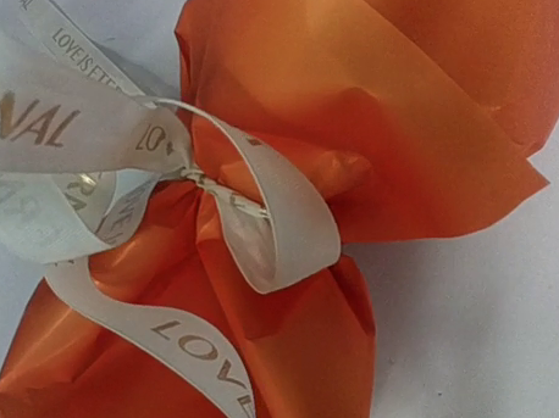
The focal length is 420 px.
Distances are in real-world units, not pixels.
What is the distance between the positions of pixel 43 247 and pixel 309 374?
3.03 inches

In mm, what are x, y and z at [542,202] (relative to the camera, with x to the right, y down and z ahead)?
(129, -5, 180)

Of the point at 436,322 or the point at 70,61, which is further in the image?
the point at 70,61

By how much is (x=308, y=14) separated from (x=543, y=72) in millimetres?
75

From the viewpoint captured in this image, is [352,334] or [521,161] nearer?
[521,161]

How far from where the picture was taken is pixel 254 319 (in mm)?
115

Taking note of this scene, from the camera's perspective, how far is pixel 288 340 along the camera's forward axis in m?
0.111

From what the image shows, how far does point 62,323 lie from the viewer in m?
0.133

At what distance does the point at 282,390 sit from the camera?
104 mm

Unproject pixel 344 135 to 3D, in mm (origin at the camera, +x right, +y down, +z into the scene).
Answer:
(17, -19, 108)

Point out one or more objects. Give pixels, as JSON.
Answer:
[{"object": "ribbon", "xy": [6, 123]}]

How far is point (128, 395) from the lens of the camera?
132 mm

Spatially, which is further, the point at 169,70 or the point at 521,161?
the point at 169,70

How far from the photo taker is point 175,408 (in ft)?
0.409

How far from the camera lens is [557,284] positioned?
171 millimetres

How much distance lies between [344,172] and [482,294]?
0.351 feet

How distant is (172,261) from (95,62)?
0.152 meters

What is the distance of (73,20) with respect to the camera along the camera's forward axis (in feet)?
0.776
